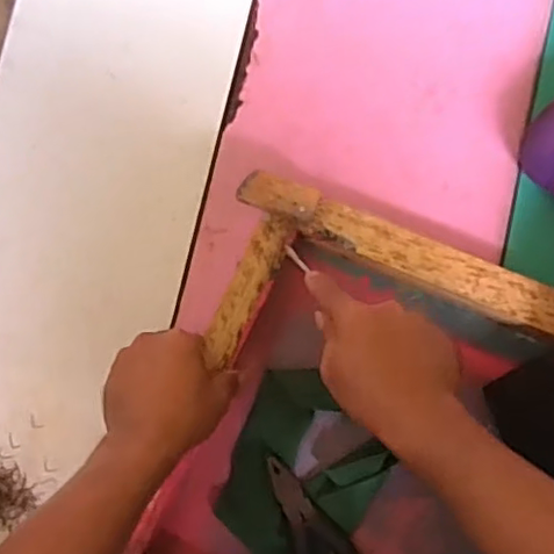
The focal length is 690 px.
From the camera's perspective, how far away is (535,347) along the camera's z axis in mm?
568

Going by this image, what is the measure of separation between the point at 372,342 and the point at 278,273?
13.6 cm

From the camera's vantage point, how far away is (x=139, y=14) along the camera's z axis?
2.249ft

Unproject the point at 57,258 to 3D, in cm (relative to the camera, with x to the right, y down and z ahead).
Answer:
(-20.8, -1.6, 64.6)

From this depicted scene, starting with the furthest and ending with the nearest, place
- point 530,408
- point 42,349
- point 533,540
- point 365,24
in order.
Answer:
1. point 365,24
2. point 42,349
3. point 530,408
4. point 533,540

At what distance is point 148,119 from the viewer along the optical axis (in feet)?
2.20

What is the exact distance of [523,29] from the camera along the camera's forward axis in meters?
0.67

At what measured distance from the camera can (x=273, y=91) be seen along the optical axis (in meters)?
0.68

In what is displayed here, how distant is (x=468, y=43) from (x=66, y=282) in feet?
1.41

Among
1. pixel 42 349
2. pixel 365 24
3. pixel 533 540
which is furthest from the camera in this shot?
pixel 365 24

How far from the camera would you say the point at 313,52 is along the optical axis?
690mm

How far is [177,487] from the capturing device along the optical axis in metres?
0.57

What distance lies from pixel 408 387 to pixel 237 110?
0.33m

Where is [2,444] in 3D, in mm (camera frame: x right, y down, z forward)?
(-247, 151, 595)

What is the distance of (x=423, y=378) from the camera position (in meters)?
0.47

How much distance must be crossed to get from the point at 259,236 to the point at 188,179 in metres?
0.10

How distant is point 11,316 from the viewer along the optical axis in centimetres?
63.2

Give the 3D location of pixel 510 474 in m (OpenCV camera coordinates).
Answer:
(0.143, 0.122, 0.424)

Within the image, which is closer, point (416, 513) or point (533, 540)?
point (533, 540)

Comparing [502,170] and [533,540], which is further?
[502,170]

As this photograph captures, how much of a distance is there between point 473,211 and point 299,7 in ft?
0.85

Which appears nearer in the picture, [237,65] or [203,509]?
[203,509]

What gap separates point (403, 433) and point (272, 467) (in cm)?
15.2
